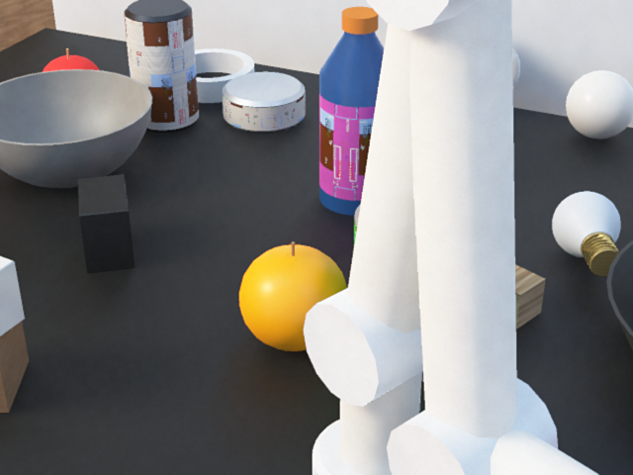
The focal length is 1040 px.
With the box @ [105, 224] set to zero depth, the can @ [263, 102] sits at 22.2 cm.
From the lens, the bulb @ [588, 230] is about 81.2 cm away.
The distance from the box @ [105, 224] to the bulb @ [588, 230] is 37.7 cm.
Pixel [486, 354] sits 48.2 cm from the camera.
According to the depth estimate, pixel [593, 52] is 107.9 cm from the camera.
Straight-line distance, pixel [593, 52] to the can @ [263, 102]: 34.7 cm.
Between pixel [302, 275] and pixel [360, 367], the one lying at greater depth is pixel [302, 275].
